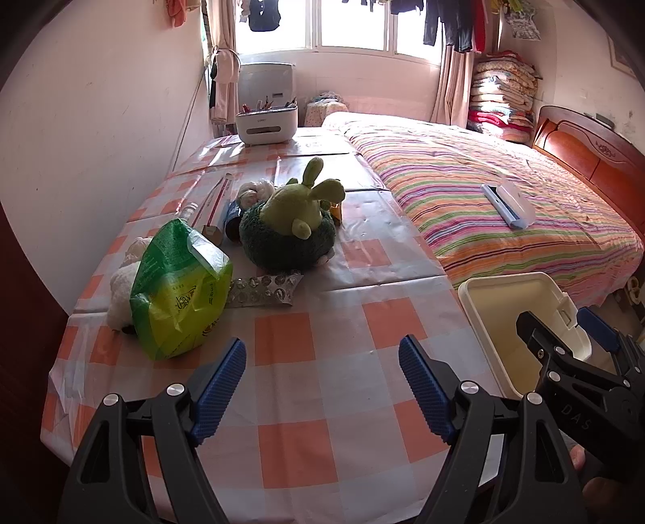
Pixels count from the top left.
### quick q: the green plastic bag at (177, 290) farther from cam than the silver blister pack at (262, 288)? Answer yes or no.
No.

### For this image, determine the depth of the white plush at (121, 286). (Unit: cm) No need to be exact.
21 centimetres.

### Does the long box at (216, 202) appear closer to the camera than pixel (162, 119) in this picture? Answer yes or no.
Yes.

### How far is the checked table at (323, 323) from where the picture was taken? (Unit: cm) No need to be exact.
25 centimetres.

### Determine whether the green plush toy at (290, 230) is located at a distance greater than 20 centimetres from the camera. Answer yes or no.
Yes.

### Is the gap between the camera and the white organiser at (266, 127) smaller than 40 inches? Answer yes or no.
Yes.

